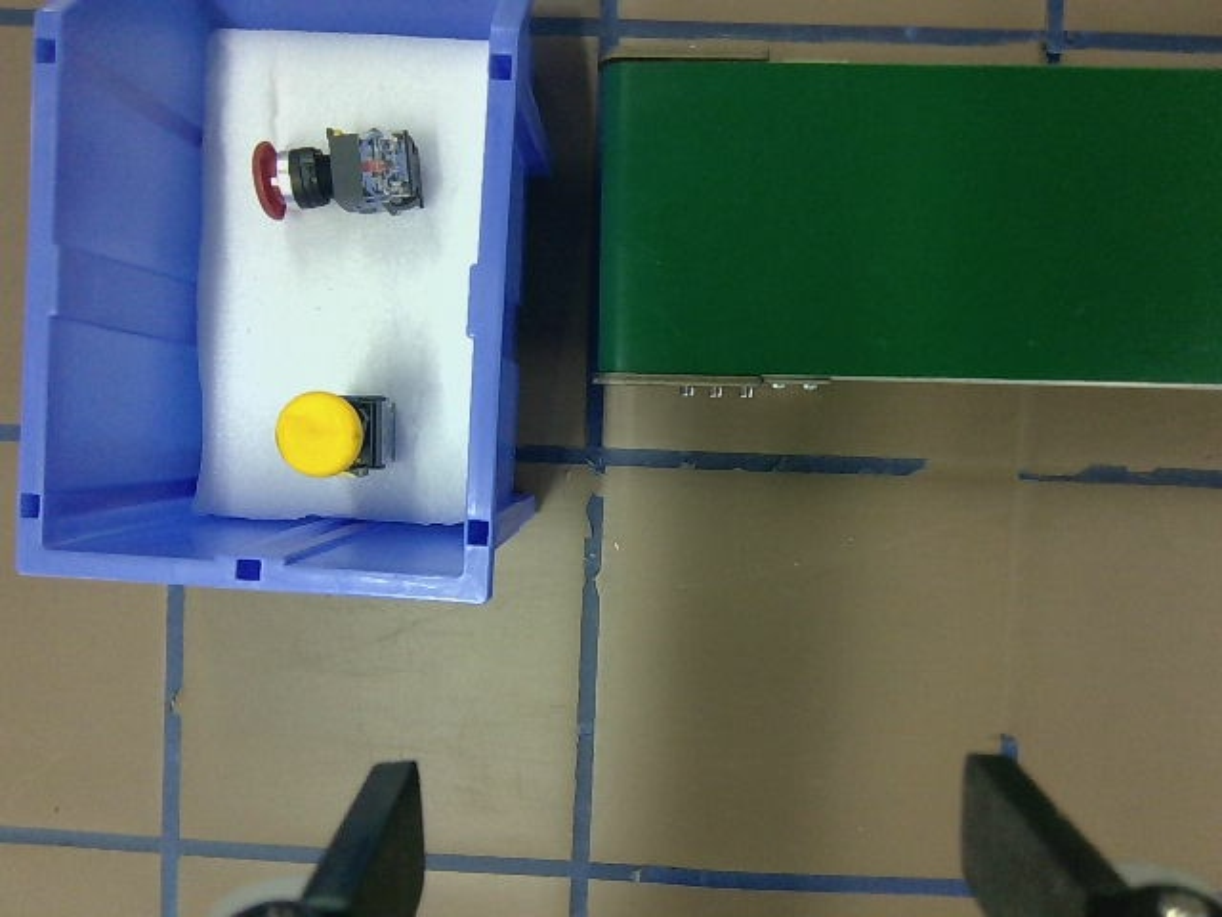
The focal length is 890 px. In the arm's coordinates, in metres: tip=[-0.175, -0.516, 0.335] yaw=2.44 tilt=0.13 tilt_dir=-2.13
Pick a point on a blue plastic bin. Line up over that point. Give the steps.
Blue plastic bin: at (111, 421)
Spot straight below the gripper: (655, 570)
Gap right in the image ~ -0.250 m
Gap up in the image ~ 0.083 m
Image right, in the arm's axes = (cos(yaw), sin(yaw)) = (cos(2.44), sin(2.44)) = (-0.764, 0.645)
Image up, in the arm's axes = (-sin(yaw), cos(yaw)) = (-0.645, -0.764)
Move = gap right * image right + gap up * image up = -0.250 * (-0.764, 0.645) + 0.083 * (-0.645, -0.764) = (0.137, -0.225) m
Target = tip + move = (-0.175, -0.516) + (0.137, -0.225) = (-0.038, -0.741) m
Distance to move = sqrt(0.137**2 + (-0.225)**2) = 0.263 m
Already lined up (within 0.02 m)? 0.263 >= 0.02, so no
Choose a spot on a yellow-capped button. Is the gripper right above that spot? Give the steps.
Yellow-capped button: at (319, 430)
Spot straight below the gripper: (655, 570)
Gap right in the image ~ -0.148 m
Gap up in the image ~ 0.077 m
Image right, in the arm's axes = (cos(yaw), sin(yaw)) = (cos(2.44), sin(2.44)) = (-0.764, 0.645)
Image up, in the arm's axes = (-sin(yaw), cos(yaw)) = (-0.645, -0.764)
Move = gap right * image right + gap up * image up = -0.148 * (-0.764, 0.645) + 0.077 * (-0.645, -0.764) = (0.063, -0.154) m
Target = tip + move = (-0.175, -0.516) + (0.063, -0.154) = (-0.112, -0.670) m
Distance to move = sqrt(0.063**2 + (-0.154)**2) = 0.166 m
Lined up (within 0.02 m)? 0.166 >= 0.02, so no
